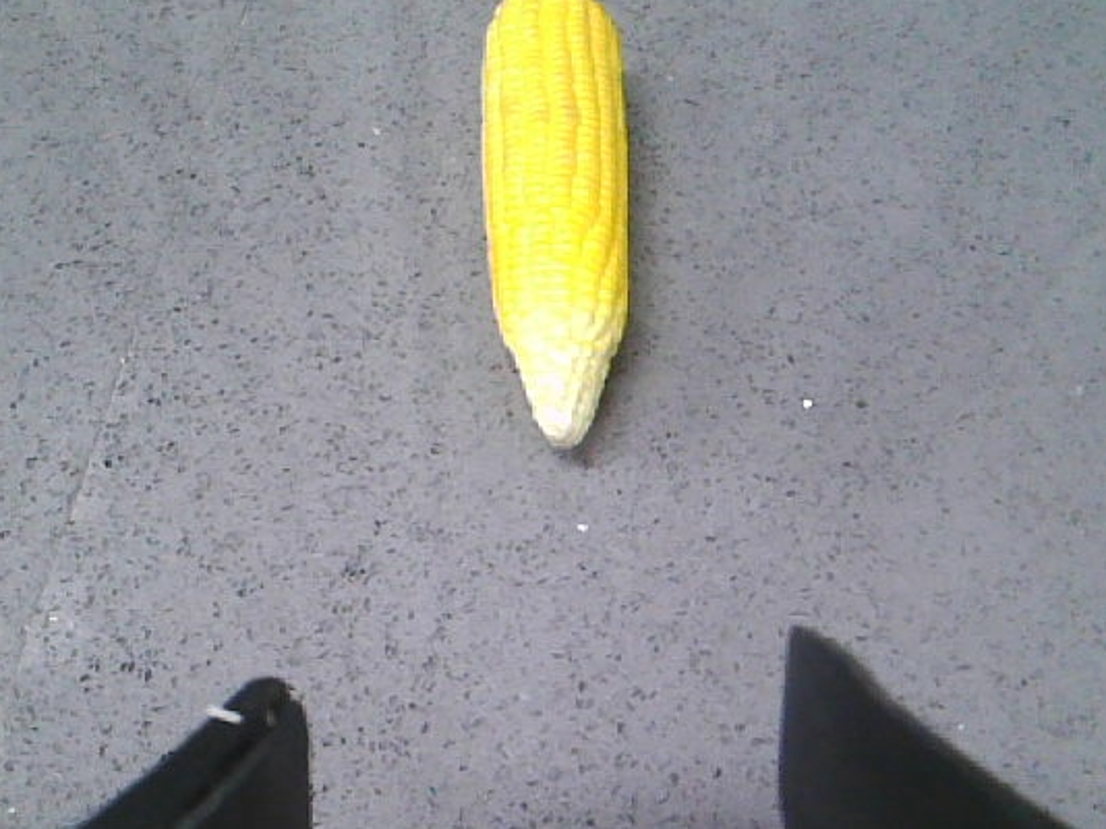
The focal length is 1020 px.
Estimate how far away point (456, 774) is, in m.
0.263
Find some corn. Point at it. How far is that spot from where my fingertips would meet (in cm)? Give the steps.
Where the fingertips would meet: pixel (558, 745), depth ≈ 11.7 cm
Corn: pixel (554, 104), depth ≈ 33.3 cm
Ahead = object depth − fingertip depth = 33.3 − 11.7 = 21.6 cm
Right of the fingertips ≈ 0.4 cm
Down from the fingertips ≈ -14.9 cm
Straight-line distance = √(ahead² + right² + down²) = √(21.6² + 0.4² + (-14.9)²) = 26.2 cm
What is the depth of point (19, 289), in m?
0.341
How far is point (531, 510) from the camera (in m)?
0.305
